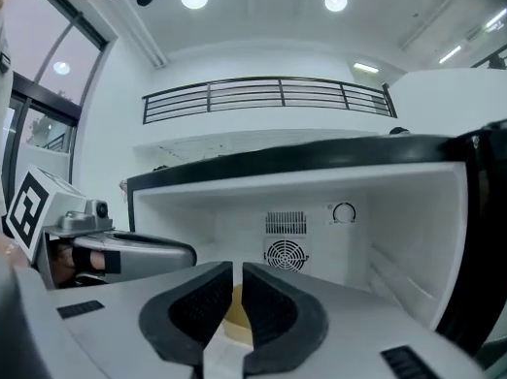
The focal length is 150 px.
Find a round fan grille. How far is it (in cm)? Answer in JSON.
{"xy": [286, 256], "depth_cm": 28.8}
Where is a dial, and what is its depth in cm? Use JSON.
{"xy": [345, 213], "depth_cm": 25.0}
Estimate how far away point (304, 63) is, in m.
2.534
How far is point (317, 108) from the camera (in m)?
2.416
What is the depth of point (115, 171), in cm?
225.6
